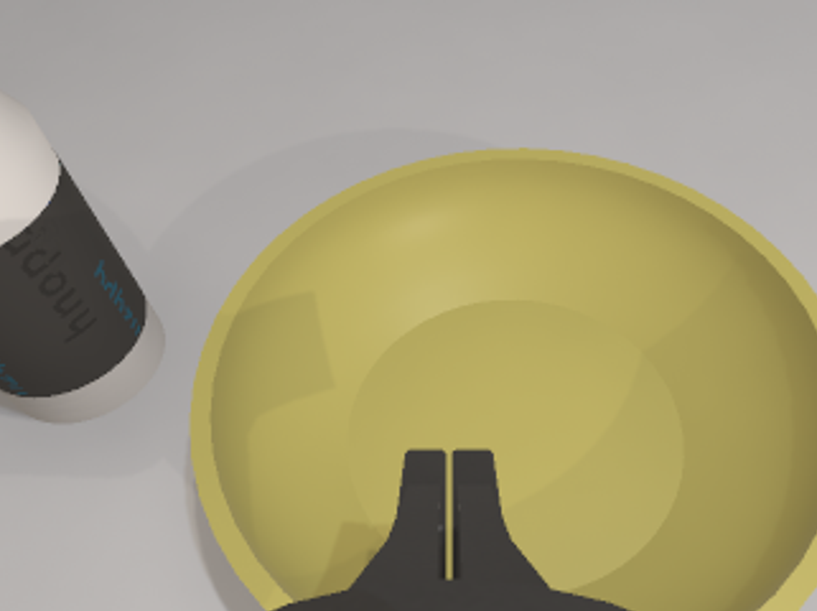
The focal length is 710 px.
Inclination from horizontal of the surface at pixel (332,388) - 35°
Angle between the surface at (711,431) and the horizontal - 35°
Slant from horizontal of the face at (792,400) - 56°
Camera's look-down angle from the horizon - 51°
